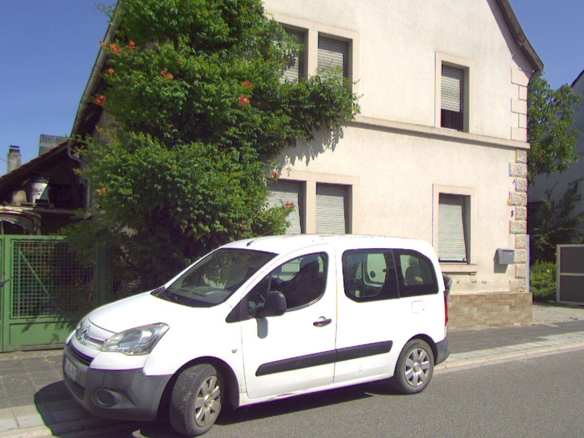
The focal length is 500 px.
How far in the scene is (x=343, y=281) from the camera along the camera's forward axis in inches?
203

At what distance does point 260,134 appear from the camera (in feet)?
27.5

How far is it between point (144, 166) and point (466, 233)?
23.6 ft

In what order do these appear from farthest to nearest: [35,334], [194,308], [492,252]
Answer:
[492,252]
[35,334]
[194,308]

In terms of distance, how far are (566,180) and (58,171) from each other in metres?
21.9

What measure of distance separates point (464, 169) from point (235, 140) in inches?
215

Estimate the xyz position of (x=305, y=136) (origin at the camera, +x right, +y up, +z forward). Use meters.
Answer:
(0.23, 1.41, 9.12)

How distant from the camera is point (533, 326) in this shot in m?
10.7

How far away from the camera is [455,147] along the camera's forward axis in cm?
1093

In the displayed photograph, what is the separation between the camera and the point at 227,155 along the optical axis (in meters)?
7.97

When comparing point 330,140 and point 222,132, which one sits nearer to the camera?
point 222,132

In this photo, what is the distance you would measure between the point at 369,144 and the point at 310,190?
1.62 m

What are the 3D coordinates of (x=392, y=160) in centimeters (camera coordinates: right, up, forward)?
(197, 110, 1010)

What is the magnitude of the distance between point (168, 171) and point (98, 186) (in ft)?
3.23

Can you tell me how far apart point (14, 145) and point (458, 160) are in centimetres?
1818

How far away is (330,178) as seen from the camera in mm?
9356

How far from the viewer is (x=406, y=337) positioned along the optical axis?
5.77 m

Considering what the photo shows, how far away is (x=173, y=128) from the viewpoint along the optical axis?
761 cm

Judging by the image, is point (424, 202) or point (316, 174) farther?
point (424, 202)

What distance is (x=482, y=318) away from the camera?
11.0 meters

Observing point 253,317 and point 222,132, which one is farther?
point 222,132

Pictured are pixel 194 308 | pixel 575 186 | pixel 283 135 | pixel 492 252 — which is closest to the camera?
pixel 194 308

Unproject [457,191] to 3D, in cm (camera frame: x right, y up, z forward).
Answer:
(352, 55, 1104)
